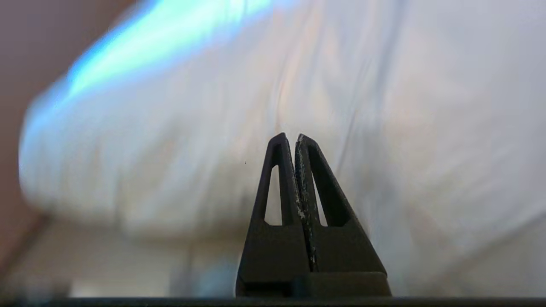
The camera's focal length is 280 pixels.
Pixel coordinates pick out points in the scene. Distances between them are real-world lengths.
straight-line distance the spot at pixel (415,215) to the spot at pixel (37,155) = 112.3 centimeters
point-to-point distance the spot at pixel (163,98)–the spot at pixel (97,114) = 23.9 centimeters
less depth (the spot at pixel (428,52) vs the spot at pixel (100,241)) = the spot at pixel (428,52)
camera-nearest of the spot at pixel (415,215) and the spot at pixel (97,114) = the spot at pixel (415,215)
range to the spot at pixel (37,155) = 90.7 centimeters
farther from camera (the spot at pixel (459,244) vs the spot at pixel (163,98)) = the spot at pixel (163,98)
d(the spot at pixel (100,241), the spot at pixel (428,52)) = 151.2 centimeters
